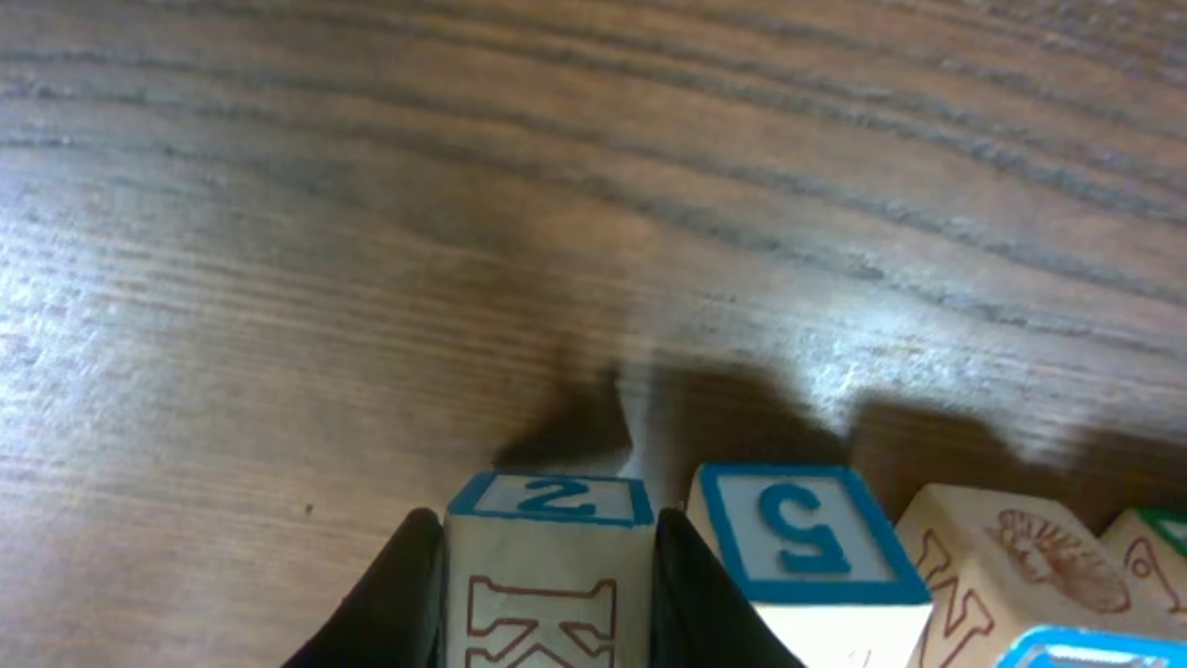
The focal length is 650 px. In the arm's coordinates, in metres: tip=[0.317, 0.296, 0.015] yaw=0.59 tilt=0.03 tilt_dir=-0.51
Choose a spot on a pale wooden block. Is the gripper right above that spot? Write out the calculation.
Pale wooden block: pixel (1038, 607)
Where the gripper would land: (543, 544)
Error right in the picture ≈ 0.075 m
Error up in the picture ≈ -0.010 m
Picture right, in the arm's axes = (cos(yaw), sin(yaw)) = (cos(0.59), sin(0.59)) = (0.831, 0.556)
Picture up, in the arm's axes = (-sin(yaw), cos(yaw)) = (-0.556, 0.831)
Move = error right * picture right + error up * picture up = 0.075 * (0.831, 0.556) + (-0.010) * (-0.556, 0.831) = (0.068, 0.033) m
New position = tip + move = (0.317, 0.296) + (0.068, 0.033) = (0.385, 0.329) m
Length of the move = sqrt(0.068^2 + 0.033^2) = 0.076 m
Lined up (within 0.02 m)? 0.076 >= 0.02, so no
